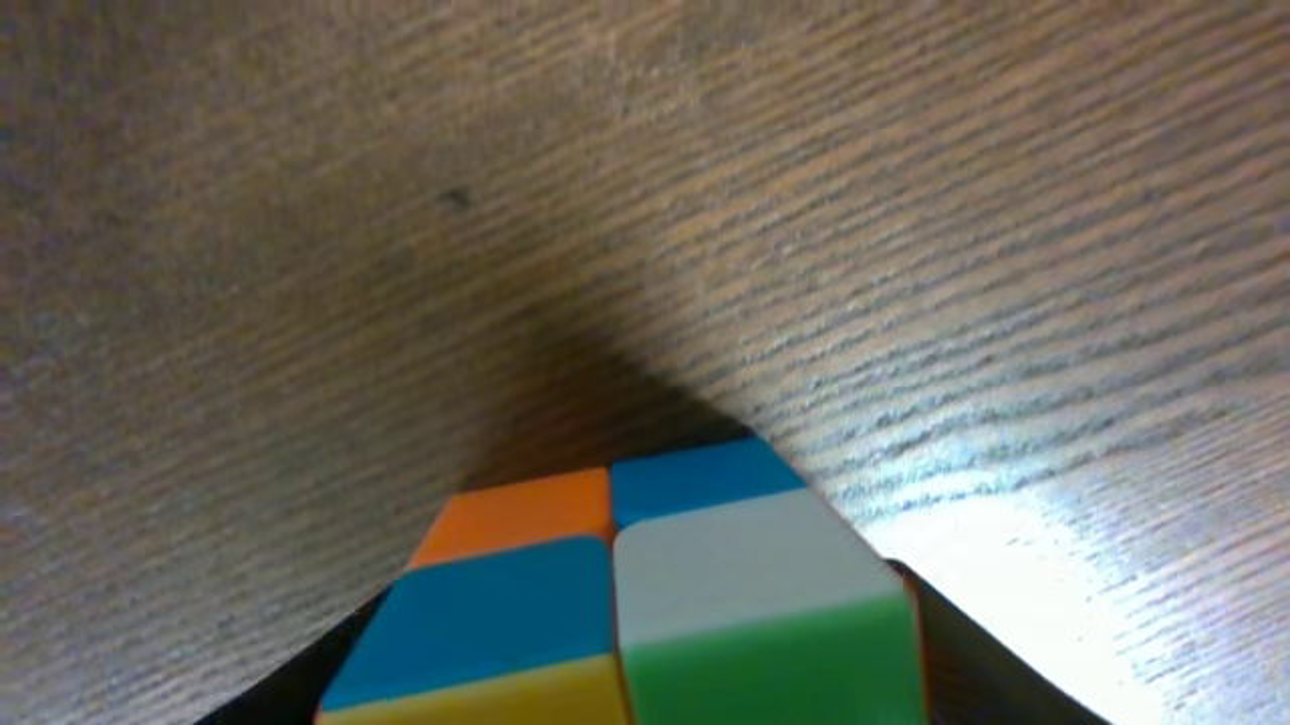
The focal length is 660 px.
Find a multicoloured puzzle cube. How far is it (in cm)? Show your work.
Position in the image: (652, 591)
Opposite edges: (398, 582), (901, 582)
Size in the image = 901 − 398 = 503 px
Real size ≈ 5.4 cm
Distance from the camera = focal length × real size / size in the image = 660 × 5.4 / 503 = 7.1 cm
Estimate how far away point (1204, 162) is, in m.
0.10
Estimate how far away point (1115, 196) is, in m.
0.10
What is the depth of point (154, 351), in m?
0.09
